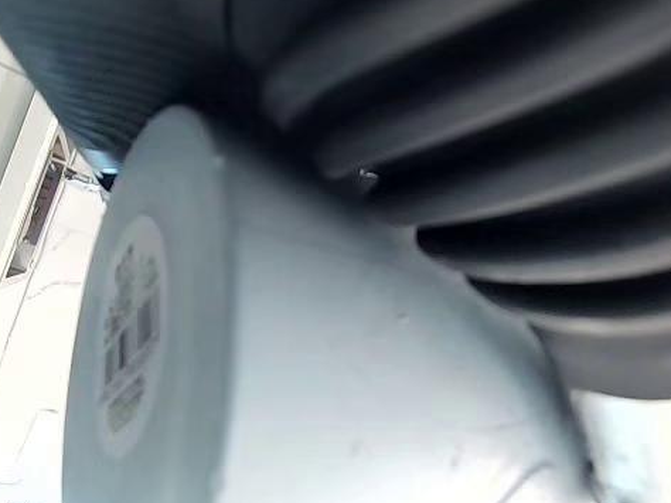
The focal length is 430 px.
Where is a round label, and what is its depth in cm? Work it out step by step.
Position in the image: (133, 311)
Endpoints: (122, 456), (143, 216)
Size in pixels = √((143 - 122)² + (456 - 216)²) = 241 px
Real size ≈ 4.1 cm
Distance from the camera = focal length × real size / size in pixels = 430 × 4.1 / 241 = 7.3 cm
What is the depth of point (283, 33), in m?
0.06
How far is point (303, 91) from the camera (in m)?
0.06
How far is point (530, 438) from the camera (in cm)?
7.6
